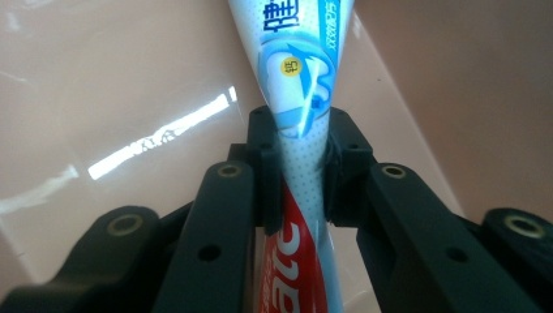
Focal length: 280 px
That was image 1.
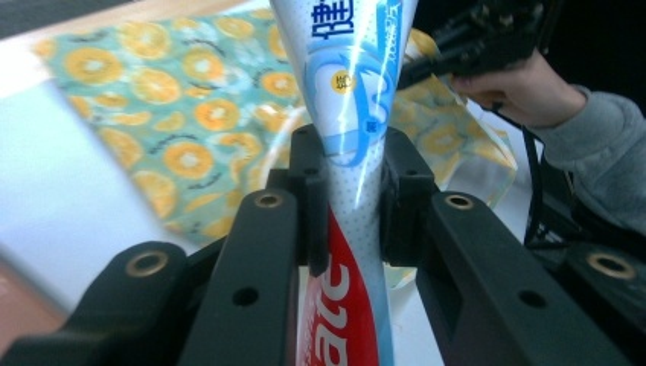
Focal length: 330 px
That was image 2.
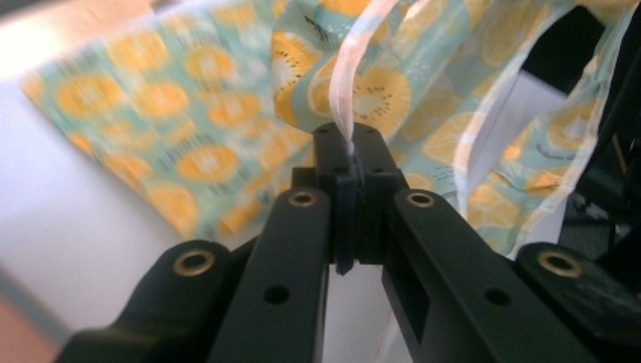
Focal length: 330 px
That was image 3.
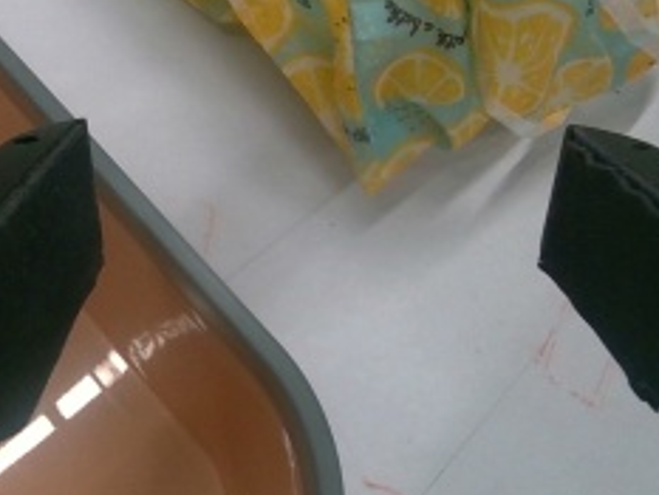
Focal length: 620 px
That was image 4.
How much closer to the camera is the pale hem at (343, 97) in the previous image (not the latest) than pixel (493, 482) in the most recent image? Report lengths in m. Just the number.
0.097
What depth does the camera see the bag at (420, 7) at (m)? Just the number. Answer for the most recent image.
0.211
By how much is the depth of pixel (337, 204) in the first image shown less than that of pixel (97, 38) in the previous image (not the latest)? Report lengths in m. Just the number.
0.232
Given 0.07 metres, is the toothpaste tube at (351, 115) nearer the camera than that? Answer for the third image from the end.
No.
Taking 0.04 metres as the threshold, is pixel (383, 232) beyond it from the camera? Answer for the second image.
Yes.
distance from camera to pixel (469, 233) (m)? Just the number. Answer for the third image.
0.068
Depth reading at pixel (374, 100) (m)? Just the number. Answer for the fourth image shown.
0.221
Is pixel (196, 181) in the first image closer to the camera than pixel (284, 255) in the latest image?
Yes.
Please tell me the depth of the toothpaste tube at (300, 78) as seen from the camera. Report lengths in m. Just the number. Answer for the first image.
0.087
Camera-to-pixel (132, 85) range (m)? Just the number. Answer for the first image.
0.122
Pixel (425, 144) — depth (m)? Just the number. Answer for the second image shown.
0.415
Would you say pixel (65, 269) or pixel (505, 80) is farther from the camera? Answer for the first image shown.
pixel (505, 80)
